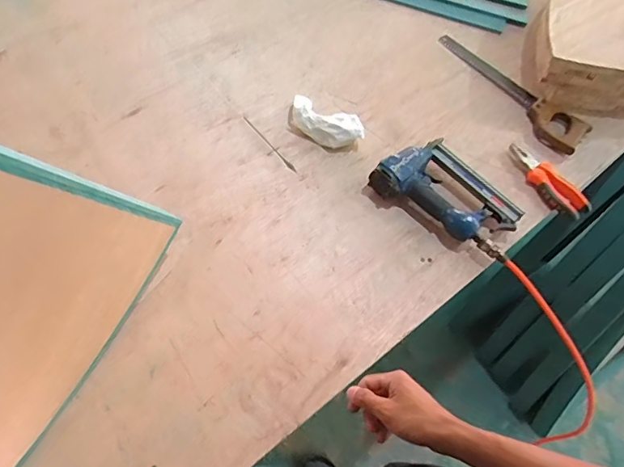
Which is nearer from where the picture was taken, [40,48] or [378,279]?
[378,279]

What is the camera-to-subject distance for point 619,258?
1.075 metres

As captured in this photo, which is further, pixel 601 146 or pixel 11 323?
pixel 601 146

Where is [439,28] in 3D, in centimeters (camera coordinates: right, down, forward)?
(28.7, -46.8, 107.8)

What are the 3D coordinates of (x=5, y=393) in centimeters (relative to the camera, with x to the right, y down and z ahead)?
(-32.0, 16.7, 45.3)

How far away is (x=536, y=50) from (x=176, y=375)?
3.112 feet

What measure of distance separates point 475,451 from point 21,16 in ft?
3.808

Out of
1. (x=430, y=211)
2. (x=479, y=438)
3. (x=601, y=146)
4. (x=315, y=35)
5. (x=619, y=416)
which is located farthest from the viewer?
(x=619, y=416)

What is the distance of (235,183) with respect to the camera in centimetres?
80.8

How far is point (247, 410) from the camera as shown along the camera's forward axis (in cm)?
62.5

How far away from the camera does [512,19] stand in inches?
43.46

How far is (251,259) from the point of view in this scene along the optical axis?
741 millimetres

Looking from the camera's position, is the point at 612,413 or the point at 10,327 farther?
the point at 612,413

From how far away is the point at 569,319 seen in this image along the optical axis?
4.015 feet

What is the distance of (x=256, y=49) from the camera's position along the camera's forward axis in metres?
1.011

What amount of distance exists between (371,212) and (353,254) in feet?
0.320

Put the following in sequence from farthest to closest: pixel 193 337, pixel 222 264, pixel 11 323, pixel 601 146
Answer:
pixel 601 146
pixel 222 264
pixel 193 337
pixel 11 323

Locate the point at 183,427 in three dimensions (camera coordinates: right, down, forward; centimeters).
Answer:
(-17.2, 25.9, 59.8)

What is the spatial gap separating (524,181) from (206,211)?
57.0 cm

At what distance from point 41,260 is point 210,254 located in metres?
0.345

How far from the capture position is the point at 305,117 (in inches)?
34.22

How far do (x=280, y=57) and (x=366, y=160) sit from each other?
31.6cm

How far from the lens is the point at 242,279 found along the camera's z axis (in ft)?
2.368
